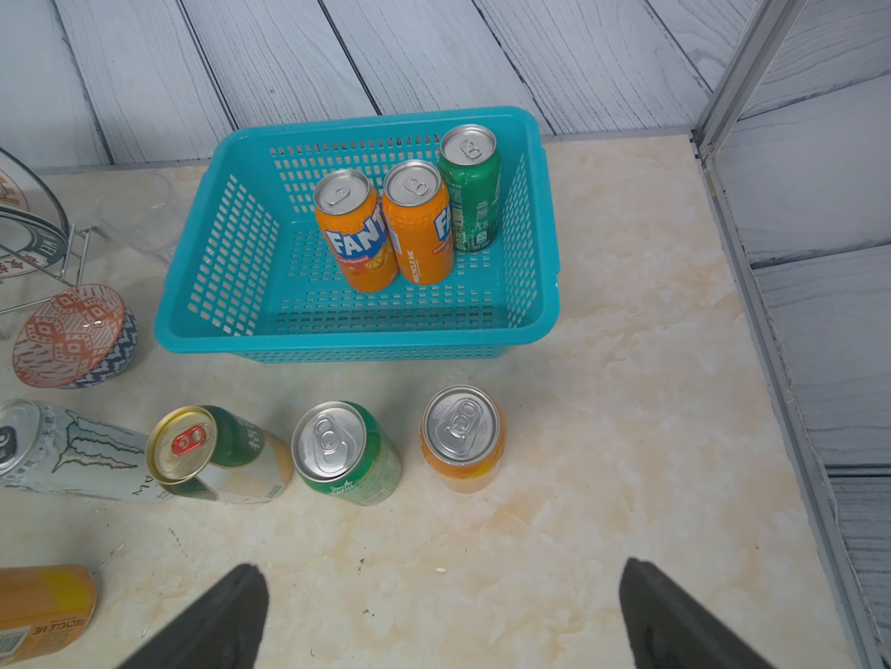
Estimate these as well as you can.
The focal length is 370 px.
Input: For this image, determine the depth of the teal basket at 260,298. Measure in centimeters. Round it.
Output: 43 centimeters
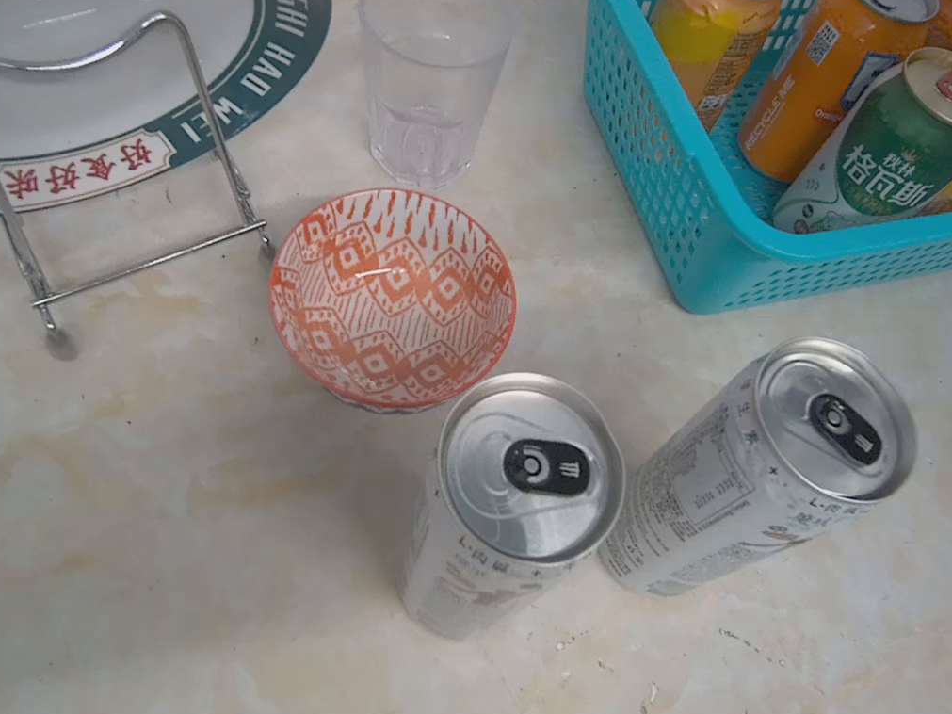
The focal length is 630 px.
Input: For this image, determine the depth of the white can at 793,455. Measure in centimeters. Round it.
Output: 19 centimeters
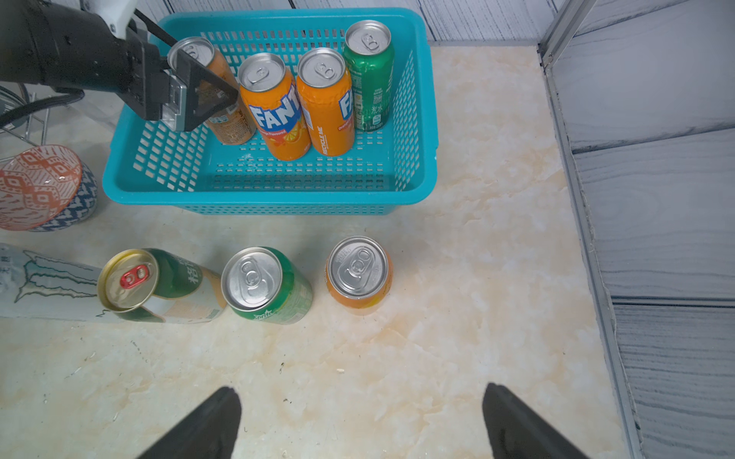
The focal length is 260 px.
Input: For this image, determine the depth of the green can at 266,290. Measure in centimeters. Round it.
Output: 22 centimeters
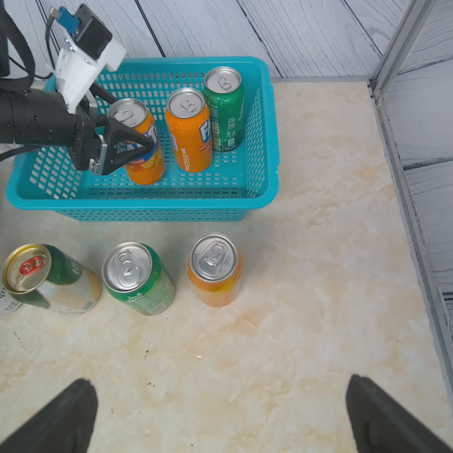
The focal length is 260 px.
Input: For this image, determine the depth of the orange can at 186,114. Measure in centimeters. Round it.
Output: 36 centimeters
